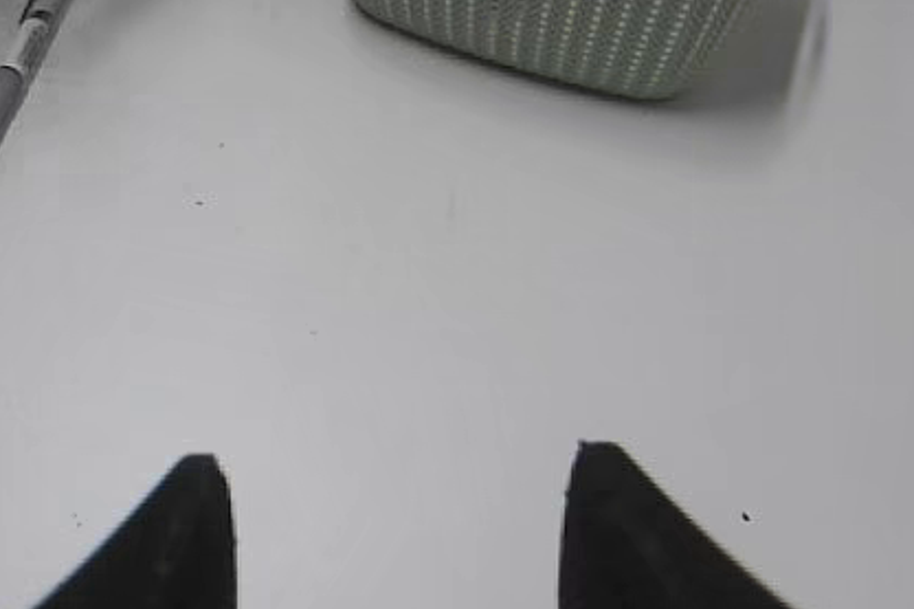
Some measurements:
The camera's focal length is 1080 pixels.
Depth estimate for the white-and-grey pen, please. 45.6 centimetres
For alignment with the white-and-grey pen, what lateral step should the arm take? left 16.2 centimetres
